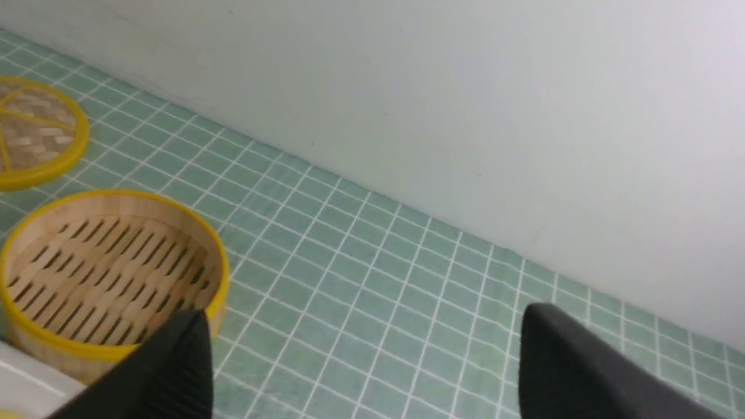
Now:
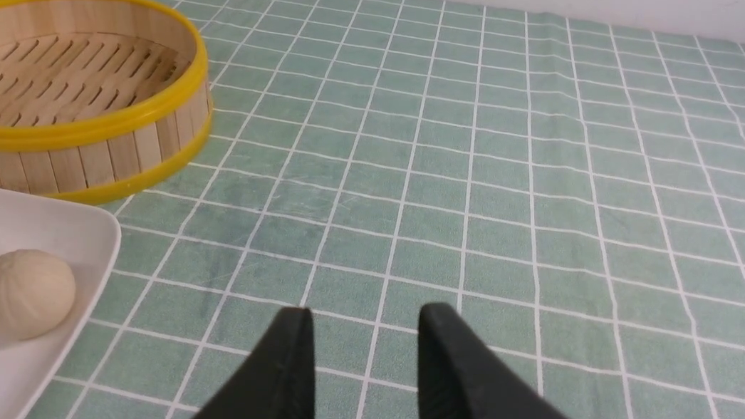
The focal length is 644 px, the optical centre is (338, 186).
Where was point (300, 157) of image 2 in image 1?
[280, 372]
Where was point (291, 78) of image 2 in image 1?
[290, 284]
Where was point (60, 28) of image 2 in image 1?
[122, 211]
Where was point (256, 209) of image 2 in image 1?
out of view
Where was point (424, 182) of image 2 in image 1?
[366, 417]
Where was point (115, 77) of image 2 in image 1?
[157, 272]
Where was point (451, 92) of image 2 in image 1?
[410, 325]
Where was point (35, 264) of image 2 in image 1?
out of view
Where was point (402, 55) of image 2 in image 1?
[382, 274]
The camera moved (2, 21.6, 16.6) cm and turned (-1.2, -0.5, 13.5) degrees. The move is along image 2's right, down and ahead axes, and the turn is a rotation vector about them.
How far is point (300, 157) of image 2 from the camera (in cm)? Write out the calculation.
Same point in image 1: (280, 372)
Lens distortion: small
Without the rotation = (280, 372) rotated by (1.2, 0.5, -13.5) degrees = (329, 365)
Disparity in y = 365 - 157 = 208 px
Pixels from centre = 365 - 186 = 179 px
Depth = (focal length × move down - pixels from centre × move ahead) / disparity = (644 × 21.6 - 179 × 16.6) / 208 = (13910.4 - 2971.4) / 208 = 10939 / 208 = 52.6 cm
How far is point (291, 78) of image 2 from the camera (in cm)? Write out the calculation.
Same point in image 1: (290, 284)
Lens distortion: small
Without the rotation = (290, 284) rotated by (1.2, 0.5, -13.5) degrees = (318, 278)
Disparity in y = 278 - 78 = 200 px
Pixels from centre = 278 - 186 = 92 px
Depth = (focal length × move down - pixels from centre × move ahead) / disparity = (644 × 21.6 - 92 × 16.6) / 200 = (13910.4 - 1527.2) / 200 = 12383.2 / 200 = 61.9 cm
